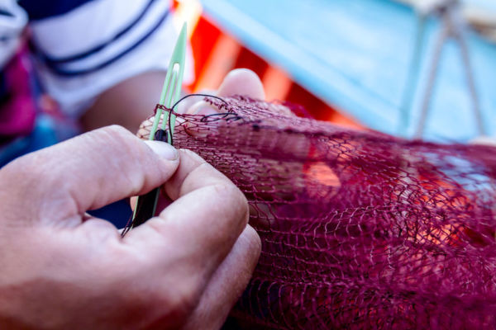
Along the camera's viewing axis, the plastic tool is 11.1 inches out.
